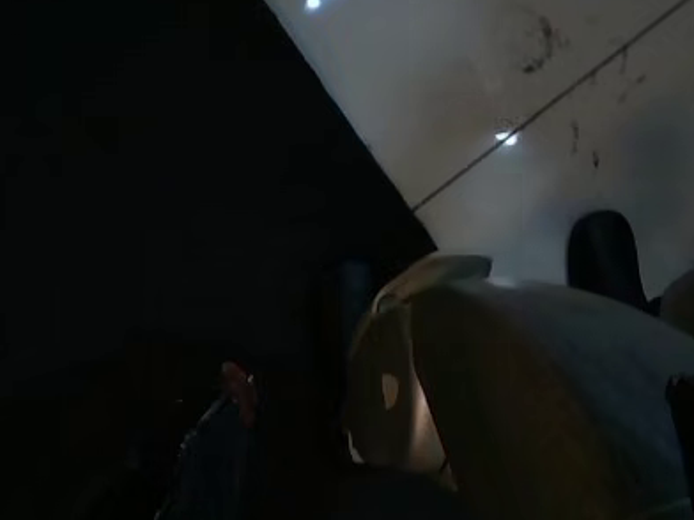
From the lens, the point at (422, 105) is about 25 inches away.
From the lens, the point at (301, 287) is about 24 inches away.
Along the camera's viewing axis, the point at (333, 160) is 24 inches out.
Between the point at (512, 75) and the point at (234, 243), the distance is 11 inches.
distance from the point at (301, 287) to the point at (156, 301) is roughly 5 inches
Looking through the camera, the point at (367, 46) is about 24 inches away.
